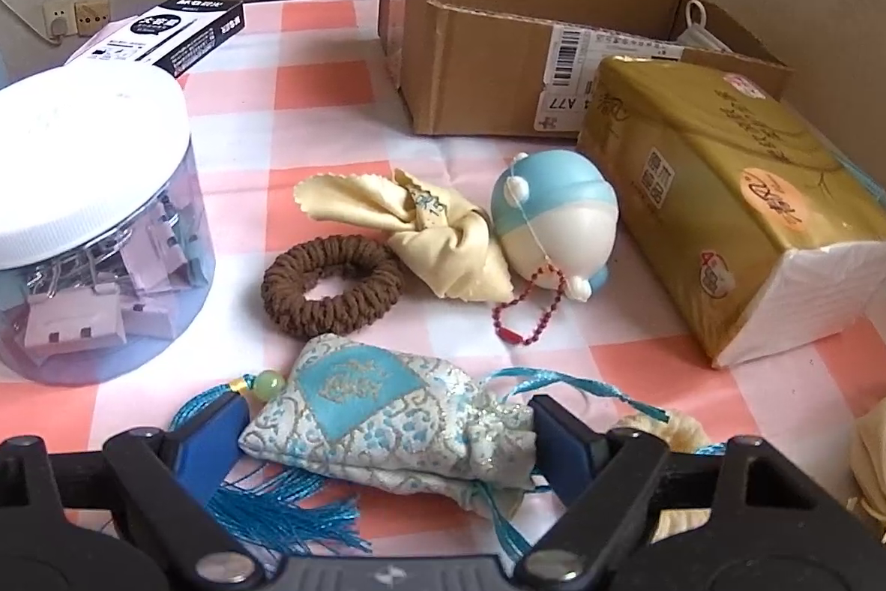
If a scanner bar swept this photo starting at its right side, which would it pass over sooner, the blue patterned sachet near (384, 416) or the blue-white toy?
the blue-white toy
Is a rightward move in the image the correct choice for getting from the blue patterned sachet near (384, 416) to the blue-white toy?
yes
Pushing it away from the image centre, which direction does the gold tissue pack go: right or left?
right
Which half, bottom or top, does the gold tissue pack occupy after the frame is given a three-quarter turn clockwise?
top
